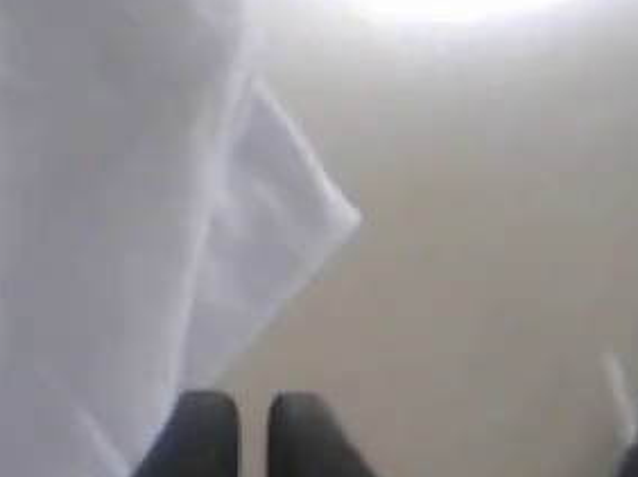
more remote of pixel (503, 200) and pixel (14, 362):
pixel (503, 200)
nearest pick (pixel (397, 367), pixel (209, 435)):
pixel (209, 435)
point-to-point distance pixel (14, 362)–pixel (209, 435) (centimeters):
14.8
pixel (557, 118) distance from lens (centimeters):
54.8
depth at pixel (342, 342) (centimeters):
35.4
